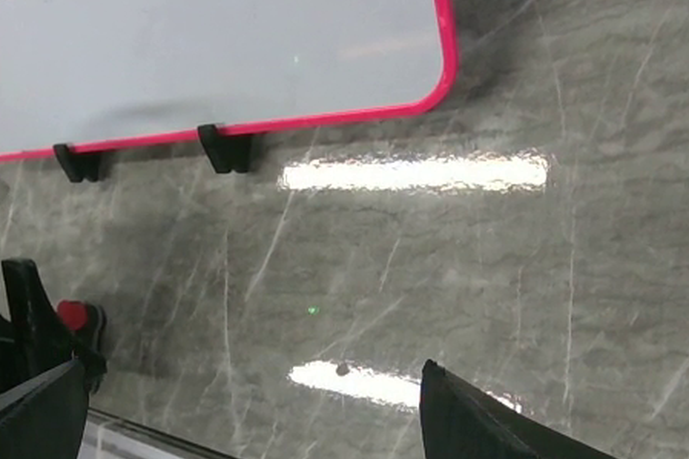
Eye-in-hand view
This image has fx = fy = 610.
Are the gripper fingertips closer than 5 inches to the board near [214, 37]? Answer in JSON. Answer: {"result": false}
